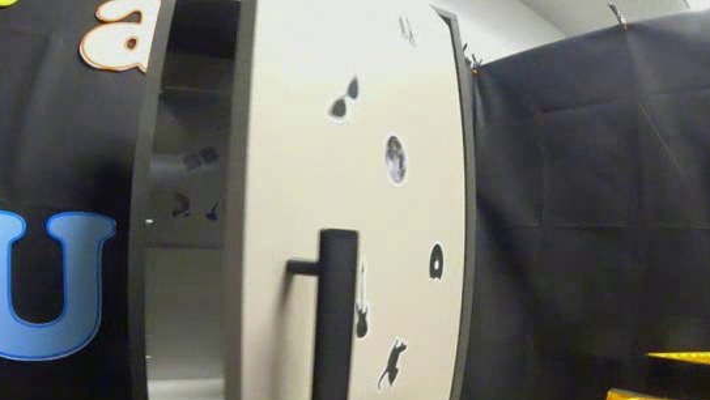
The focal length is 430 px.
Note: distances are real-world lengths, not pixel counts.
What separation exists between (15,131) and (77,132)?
0.410 feet

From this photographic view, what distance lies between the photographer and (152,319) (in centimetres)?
57.6

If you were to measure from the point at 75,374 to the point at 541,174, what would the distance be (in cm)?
128.7

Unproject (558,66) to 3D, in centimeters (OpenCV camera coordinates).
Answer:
(64.3, -47.8, 113.1)

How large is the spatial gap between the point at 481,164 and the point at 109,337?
119.5cm

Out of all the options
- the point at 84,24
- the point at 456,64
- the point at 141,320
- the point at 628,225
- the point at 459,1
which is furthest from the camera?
the point at 459,1

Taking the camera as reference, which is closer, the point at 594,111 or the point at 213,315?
the point at 213,315

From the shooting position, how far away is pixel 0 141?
0.54m

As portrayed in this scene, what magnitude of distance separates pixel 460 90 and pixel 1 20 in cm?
85.5

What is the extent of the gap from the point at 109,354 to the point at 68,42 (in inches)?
28.03

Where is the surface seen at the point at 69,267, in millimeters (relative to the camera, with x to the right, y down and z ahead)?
(-503, 126, 608)

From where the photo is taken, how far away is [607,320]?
893 millimetres

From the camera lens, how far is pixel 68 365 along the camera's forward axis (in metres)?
0.57

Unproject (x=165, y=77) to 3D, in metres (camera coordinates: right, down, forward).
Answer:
(-0.309, -0.245, 0.630)

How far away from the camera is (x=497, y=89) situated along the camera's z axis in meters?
1.34

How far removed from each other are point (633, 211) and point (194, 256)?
104.9 cm

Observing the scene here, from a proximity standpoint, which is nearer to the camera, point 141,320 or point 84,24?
point 141,320

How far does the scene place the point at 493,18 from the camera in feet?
6.82

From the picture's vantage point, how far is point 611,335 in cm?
87.9

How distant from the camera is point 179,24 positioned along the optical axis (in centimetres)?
49.6

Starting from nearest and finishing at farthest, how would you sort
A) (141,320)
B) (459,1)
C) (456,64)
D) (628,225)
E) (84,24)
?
(141,320) < (456,64) < (84,24) < (628,225) < (459,1)

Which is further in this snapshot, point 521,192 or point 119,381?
point 521,192

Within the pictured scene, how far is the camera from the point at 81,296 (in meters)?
0.61
